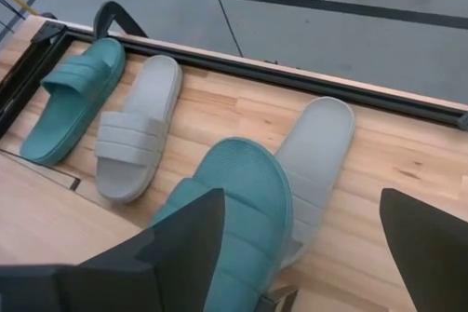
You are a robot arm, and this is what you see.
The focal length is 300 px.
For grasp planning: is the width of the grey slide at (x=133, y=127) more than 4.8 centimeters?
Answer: Yep.
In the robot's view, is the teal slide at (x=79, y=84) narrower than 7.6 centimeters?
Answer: Nope.
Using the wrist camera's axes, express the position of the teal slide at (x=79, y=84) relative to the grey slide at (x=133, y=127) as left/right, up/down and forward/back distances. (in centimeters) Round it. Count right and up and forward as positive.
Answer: [-12, 8, 6]
